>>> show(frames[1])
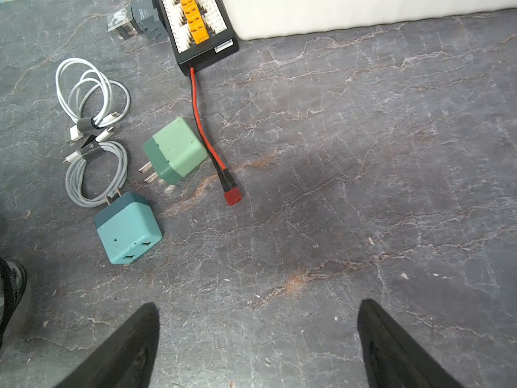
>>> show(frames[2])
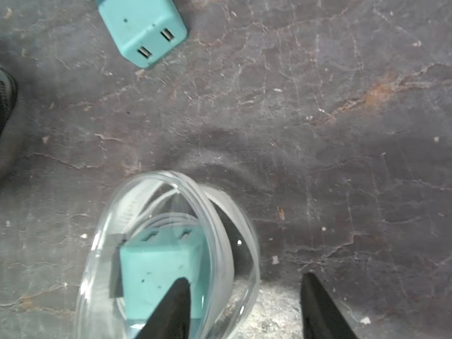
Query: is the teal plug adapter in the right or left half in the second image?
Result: Left.
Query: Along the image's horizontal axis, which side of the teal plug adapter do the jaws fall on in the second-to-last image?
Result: Right.
